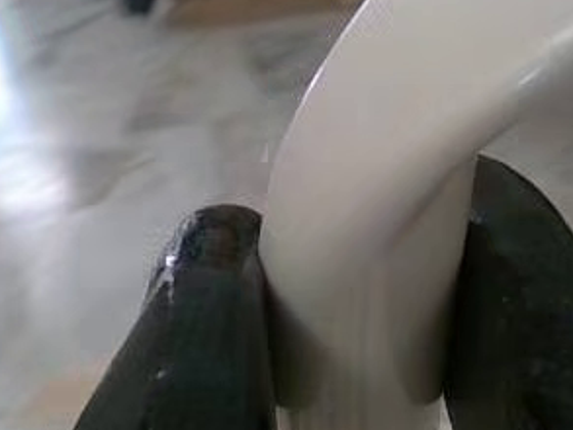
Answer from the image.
Range to the spot at (345, 356) (cm)?

7.7

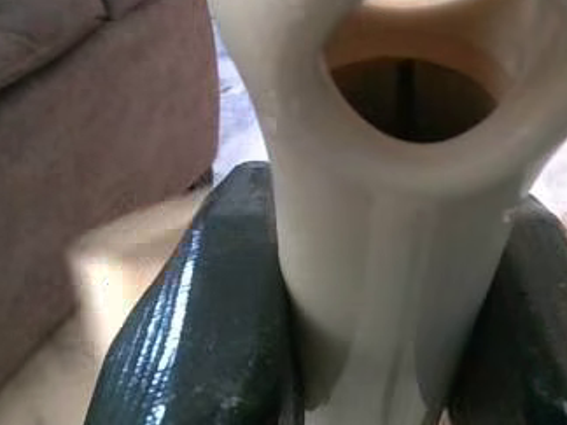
Range to the spot at (2, 84) (cm)?

84.4

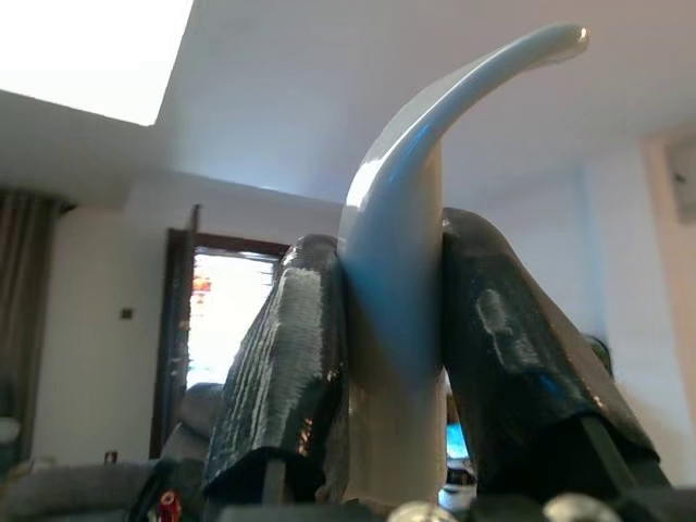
Range to the spot at (424, 480) (cm)?

8.9

